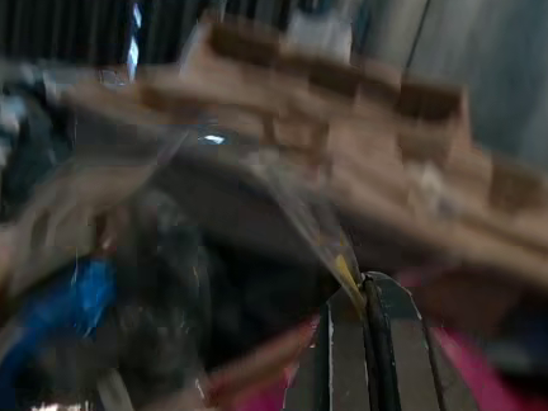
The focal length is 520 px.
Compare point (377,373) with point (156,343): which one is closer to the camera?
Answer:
point (377,373)
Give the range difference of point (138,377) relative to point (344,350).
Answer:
5.6 inches
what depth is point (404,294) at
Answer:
3.5 inches
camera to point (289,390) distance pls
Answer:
3.0 inches
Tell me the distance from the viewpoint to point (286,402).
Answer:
2.9 inches
